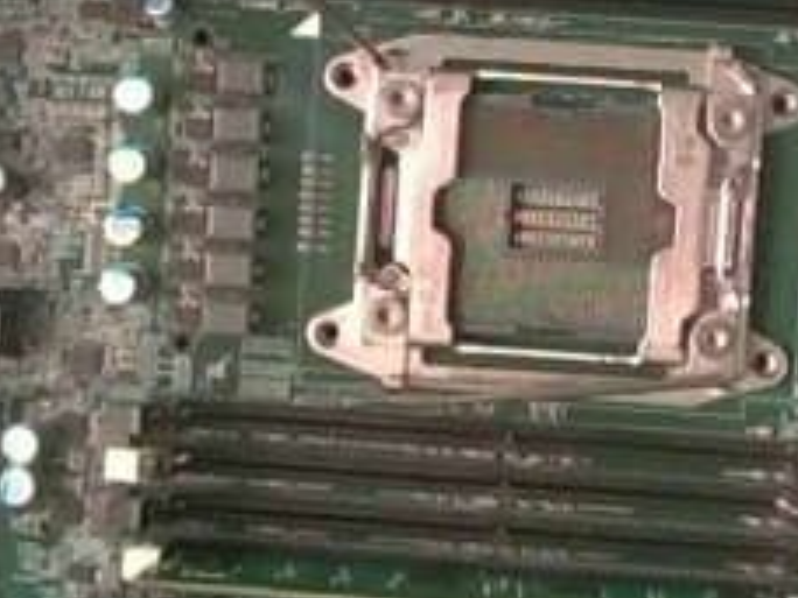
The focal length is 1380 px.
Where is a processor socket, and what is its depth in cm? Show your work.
Position in the image: (558, 190)
Edges: (361, 207), (749, 230)
Span in pixels = sqrt((749 - 361)^2 + (230 - 207)^2) = 389 px
Physical span ≈ 8.3 cm
Distance from the camera = focal length * physical span / span in pixels = 1380 * 8.3 / 389 = 29.4 cm
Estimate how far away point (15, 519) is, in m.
0.307
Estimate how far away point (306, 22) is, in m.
0.300
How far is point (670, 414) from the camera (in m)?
0.299
